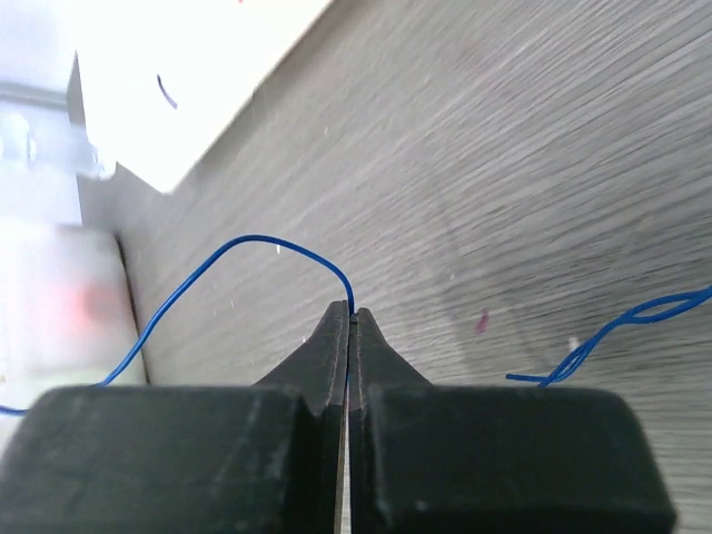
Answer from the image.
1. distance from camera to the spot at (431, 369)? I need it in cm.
Around 19.1 centimetres.
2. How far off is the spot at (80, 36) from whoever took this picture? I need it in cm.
It's 32.4 centimetres away.
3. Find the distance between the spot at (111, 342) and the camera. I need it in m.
The depth is 0.488 metres.
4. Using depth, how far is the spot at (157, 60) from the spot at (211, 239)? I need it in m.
Roughly 0.159 metres in a straight line.
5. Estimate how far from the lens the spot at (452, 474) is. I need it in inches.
Approximately 1.2 inches.
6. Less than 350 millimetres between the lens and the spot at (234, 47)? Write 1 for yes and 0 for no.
1
